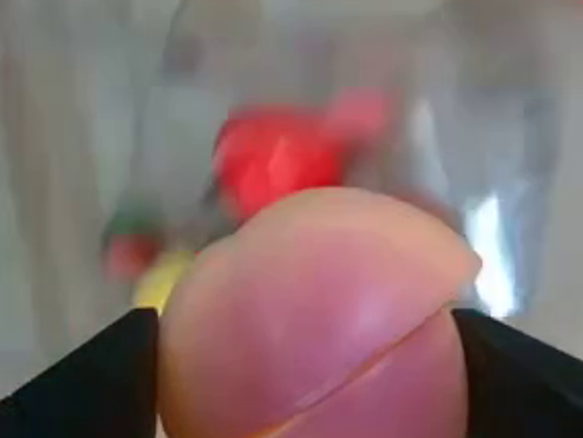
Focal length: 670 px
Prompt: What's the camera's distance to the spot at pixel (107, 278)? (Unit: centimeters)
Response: The spot at pixel (107, 278) sits about 41.0 centimeters away.

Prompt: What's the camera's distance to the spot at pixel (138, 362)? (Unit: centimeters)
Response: The spot at pixel (138, 362) sits about 8.7 centimeters away.

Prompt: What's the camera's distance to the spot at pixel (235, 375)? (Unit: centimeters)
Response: The spot at pixel (235, 375) sits about 8.4 centimeters away.

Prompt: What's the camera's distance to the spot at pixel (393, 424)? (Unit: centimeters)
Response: The spot at pixel (393, 424) sits about 8.3 centimeters away.

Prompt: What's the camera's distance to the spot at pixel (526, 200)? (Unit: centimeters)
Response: The spot at pixel (526, 200) sits about 30.2 centimeters away.

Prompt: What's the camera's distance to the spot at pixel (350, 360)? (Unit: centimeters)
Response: The spot at pixel (350, 360) sits about 8.0 centimeters away.

